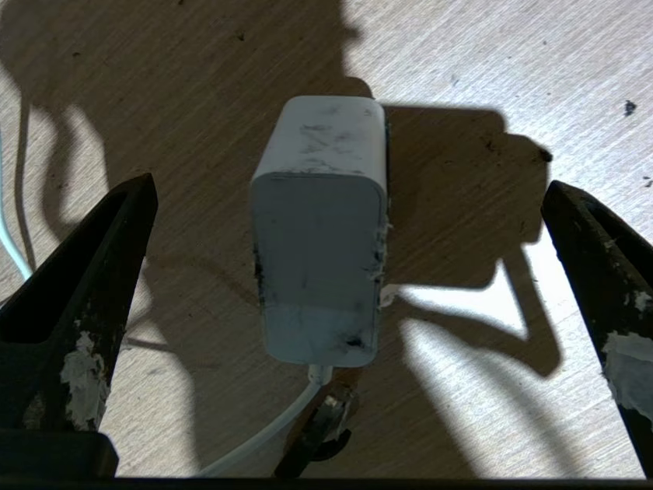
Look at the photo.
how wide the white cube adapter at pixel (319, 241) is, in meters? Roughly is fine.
Approx. 0.03 m.

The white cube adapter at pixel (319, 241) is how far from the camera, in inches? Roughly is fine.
Approx. 4 in.

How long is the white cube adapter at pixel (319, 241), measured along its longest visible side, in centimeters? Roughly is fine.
Approx. 6 cm.

